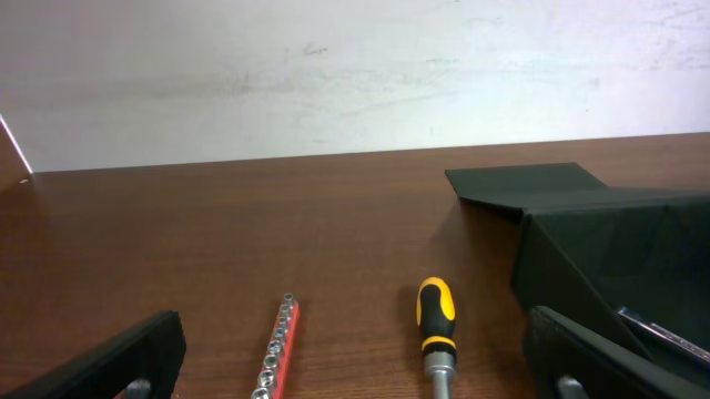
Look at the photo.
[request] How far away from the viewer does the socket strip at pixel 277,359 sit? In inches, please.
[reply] 10.2 inches.
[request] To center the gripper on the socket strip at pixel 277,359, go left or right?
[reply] Left.
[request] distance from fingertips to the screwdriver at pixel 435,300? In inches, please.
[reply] 8.2 inches.
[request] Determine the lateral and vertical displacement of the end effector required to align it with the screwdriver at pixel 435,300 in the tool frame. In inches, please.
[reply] Right: 2.5 inches and down: 5.0 inches.
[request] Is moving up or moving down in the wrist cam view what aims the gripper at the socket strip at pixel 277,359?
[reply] Down.
